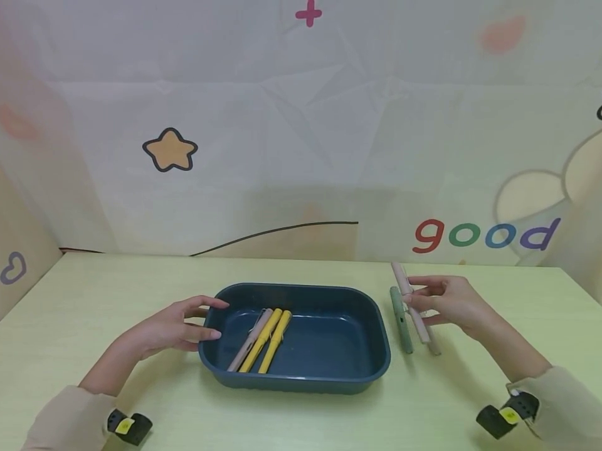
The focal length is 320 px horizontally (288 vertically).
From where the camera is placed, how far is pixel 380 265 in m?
0.649

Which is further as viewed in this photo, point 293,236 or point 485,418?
point 293,236

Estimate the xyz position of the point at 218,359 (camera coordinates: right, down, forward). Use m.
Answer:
(-0.116, 0.209, 0.442)

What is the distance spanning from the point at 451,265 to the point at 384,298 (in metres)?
0.197

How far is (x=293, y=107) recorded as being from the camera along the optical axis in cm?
50.8

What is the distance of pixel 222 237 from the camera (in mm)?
626

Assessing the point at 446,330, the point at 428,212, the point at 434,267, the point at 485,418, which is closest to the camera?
the point at 485,418

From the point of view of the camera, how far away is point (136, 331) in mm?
365

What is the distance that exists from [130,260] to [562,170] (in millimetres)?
797

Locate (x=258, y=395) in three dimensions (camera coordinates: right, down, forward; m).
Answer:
(-0.056, 0.246, 0.414)

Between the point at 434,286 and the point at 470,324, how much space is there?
81mm

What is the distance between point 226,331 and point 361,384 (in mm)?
208

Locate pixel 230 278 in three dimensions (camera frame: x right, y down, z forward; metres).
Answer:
(-0.133, 0.111, 0.598)

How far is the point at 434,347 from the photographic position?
48.5 centimetres

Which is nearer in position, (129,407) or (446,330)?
(129,407)

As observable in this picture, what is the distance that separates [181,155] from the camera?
0.533m

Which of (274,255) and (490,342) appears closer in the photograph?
(490,342)

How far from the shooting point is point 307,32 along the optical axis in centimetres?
45.1

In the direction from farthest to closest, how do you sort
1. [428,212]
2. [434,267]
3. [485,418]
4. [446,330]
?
[434,267] > [428,212] > [446,330] > [485,418]

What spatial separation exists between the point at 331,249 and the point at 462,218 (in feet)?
0.835

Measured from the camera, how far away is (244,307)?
524 millimetres

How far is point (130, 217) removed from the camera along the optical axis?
22.86 inches

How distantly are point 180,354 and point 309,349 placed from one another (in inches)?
7.44
